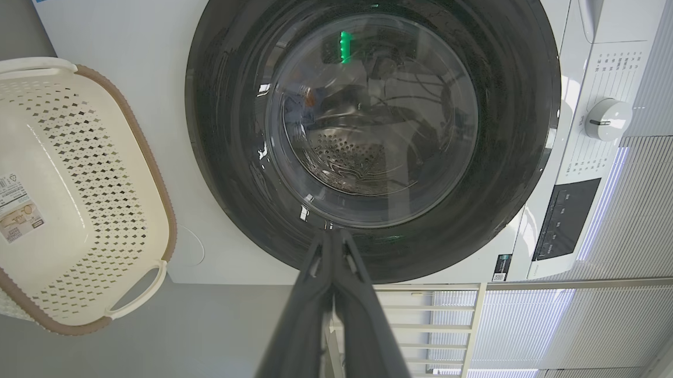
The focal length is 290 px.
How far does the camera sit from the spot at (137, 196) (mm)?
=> Around 421 millimeters
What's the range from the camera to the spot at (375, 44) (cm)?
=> Around 33.5 centimeters
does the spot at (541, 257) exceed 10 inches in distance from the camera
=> Yes
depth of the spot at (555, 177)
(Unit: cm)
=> Around 36.7 centimeters
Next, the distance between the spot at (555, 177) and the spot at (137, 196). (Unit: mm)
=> Around 591 millimeters
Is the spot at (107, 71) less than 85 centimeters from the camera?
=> Yes
